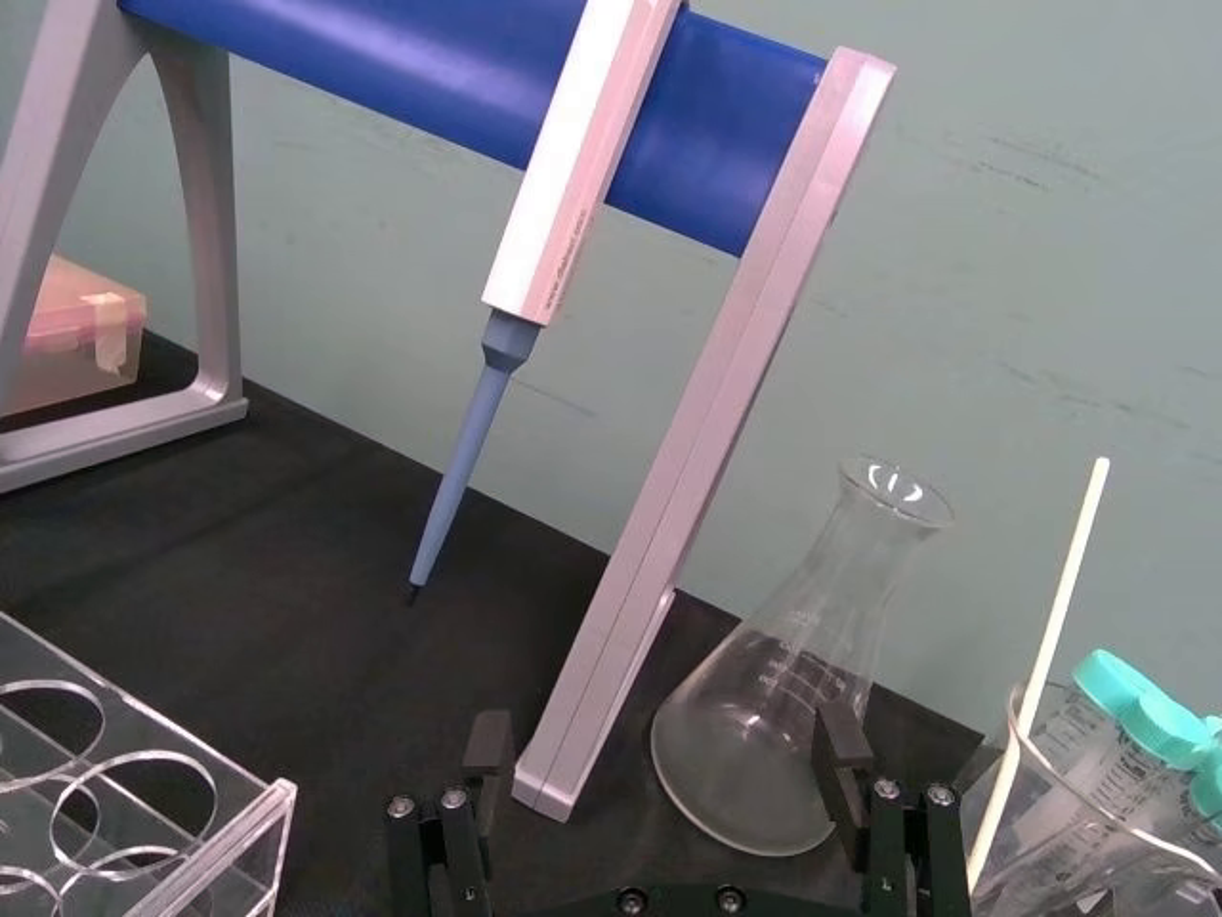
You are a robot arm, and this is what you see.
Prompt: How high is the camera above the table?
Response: 9.3 in.

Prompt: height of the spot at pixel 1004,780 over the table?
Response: 3.1 in.

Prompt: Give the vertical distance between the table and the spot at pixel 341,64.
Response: 8.4 in.

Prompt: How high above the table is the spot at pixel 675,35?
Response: 10.1 in.

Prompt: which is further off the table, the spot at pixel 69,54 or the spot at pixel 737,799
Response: The spot at pixel 69,54.

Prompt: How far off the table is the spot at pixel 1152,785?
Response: 3.9 in.

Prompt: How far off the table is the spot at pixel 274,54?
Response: 8.2 in.

